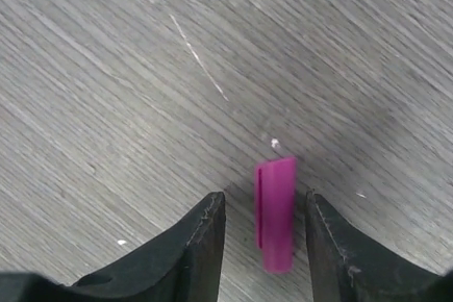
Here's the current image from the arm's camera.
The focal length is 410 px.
Lengthwise, the small magenta plastic cap at x=276, y=175 comes in at around 4 cm.
The small magenta plastic cap at x=276, y=175 sits 14 cm from the camera.
